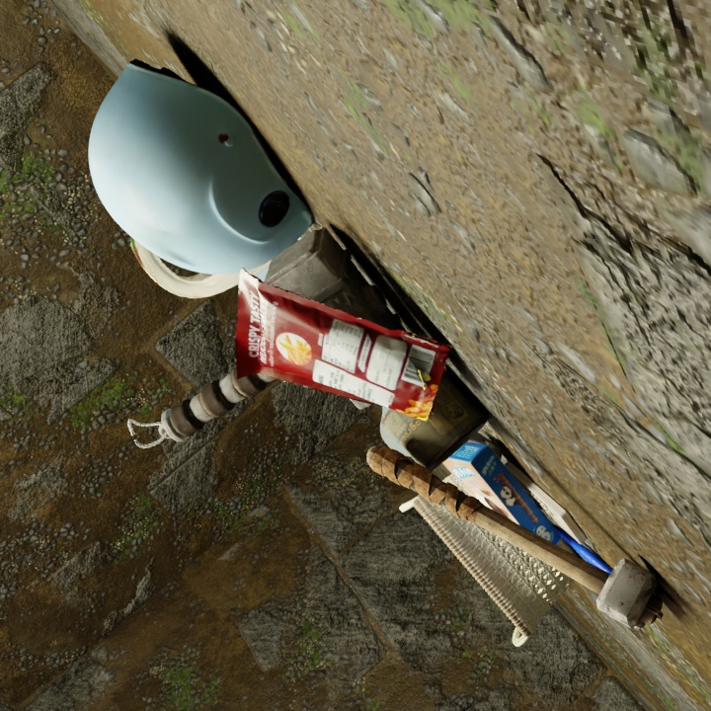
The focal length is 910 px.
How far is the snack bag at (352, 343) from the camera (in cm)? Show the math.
Edges: (236, 322), (438, 389)
Real span ≈ 20.3 cm
Apparent span = √((438 - 236)² + (389 - 322)²) = 213 px
Depth = focal length · real span / apparent span = 910 · 20.3 / 213 = 86.7 cm
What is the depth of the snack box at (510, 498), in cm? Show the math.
Edges: (469, 441), (556, 543)
Real span ≈ 15.9 cm
Apparent span = √((556 - 469)² + (543 - 441)²) = 134 px
Depth = focal length · real span / apparent span = 910 · 15.9 / 134 = 108.0 cm
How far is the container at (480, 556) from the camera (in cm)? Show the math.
Edges: (414, 497), (529, 635)
Real span ≈ 25.0 cm
Apparent span = √((529 - 414)² + (635 - 497)²) = 180 px
Depth = focal length · real span / apparent span = 910 · 25.0 / 180 = 126.4 cm
